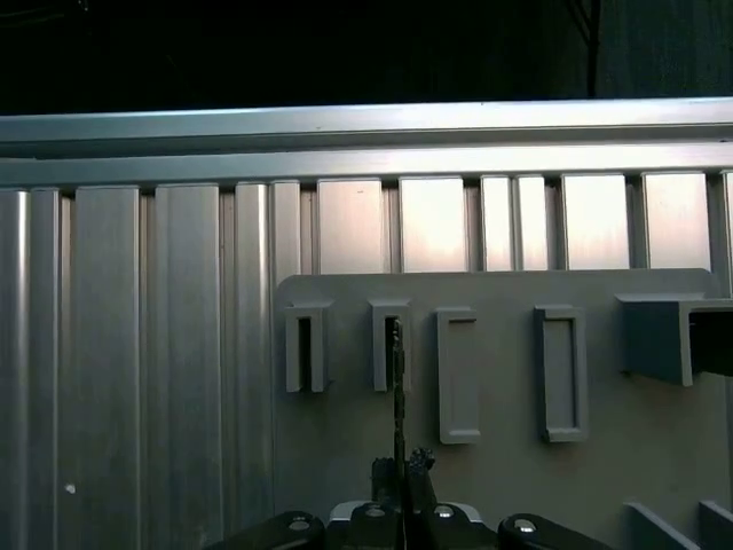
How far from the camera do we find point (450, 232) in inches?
8.56

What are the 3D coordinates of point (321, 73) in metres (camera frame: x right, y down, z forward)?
(-0.099, -0.474, 1.034)

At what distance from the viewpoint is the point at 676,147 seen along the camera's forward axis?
22.0 cm

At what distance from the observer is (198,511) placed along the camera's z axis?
21.2cm

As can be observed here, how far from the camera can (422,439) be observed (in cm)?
20.7

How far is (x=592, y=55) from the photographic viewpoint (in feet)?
3.04

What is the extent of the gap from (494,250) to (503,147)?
51 mm

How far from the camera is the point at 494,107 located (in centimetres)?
21.9

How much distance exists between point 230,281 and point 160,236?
0.133ft

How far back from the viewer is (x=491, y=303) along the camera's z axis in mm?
210

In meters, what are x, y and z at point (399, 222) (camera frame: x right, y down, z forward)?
(0.017, -0.028, 0.220)

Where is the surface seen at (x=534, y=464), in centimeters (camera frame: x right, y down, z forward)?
(7.8, 8.4, 20.7)

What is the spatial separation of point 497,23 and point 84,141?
1073 mm

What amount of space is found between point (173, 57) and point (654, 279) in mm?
1131

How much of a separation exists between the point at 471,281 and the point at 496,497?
100mm

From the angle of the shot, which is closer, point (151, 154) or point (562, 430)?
point (562, 430)

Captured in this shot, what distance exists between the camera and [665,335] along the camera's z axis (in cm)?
18.1

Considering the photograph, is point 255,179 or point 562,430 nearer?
point 562,430

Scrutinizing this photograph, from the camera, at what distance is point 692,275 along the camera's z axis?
0.21 m

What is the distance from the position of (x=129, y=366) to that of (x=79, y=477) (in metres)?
0.06
